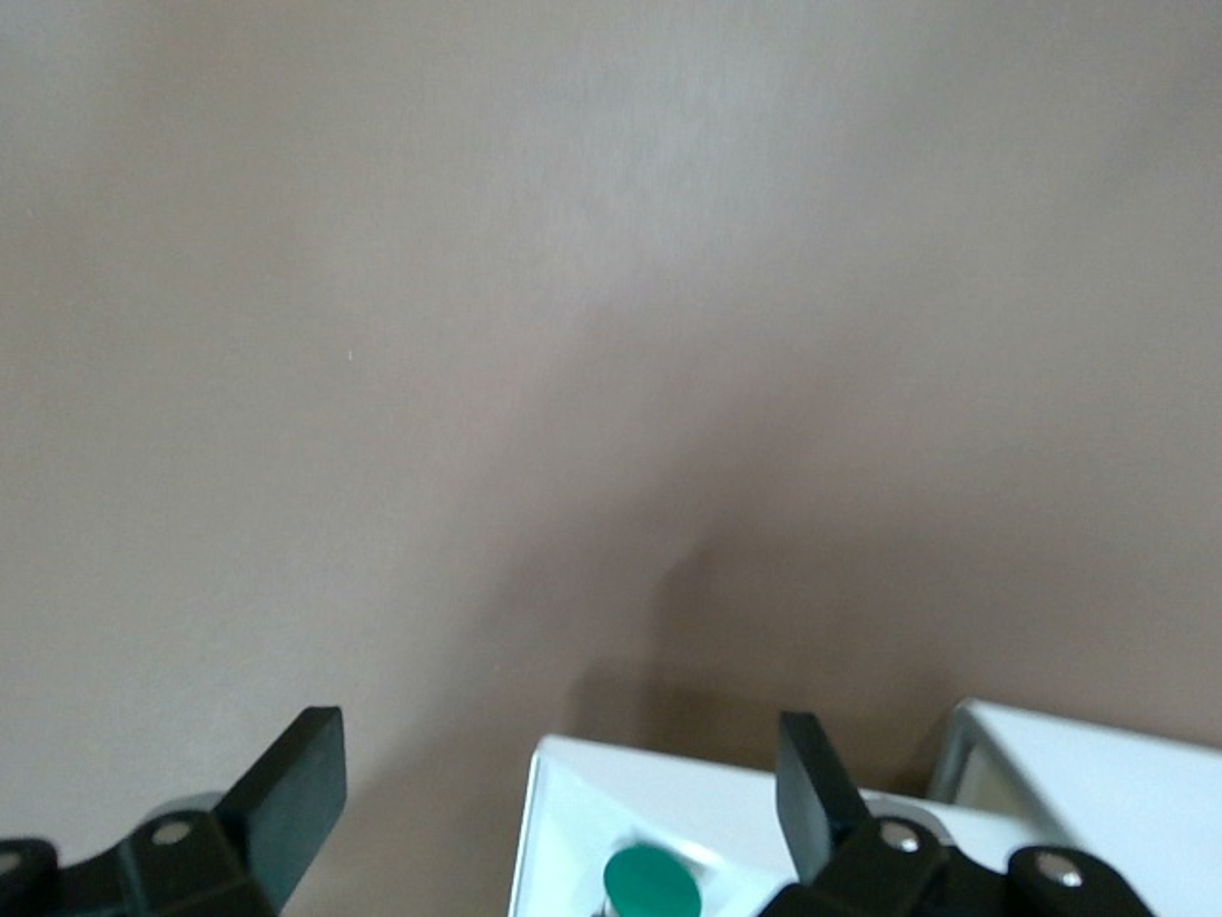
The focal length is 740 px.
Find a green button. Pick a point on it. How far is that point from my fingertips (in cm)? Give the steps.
Where the fingertips would meet: pixel (567, 730), depth ≈ 16.4 cm
Green button: pixel (646, 883), depth ≈ 28.9 cm
Ahead = object depth − fingertip depth = 28.9 − 16.4 = 12.5 cm
Right of the fingertips ≈ 2.3 cm
Down from the fingertips ≈ 10.6 cm
Distance = √(ahead² + right² + down²) = √(12.5² + 2.3² + 10.6²) = 16.5 cm
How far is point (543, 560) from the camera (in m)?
0.35
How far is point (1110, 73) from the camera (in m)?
0.29
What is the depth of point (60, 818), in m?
0.40
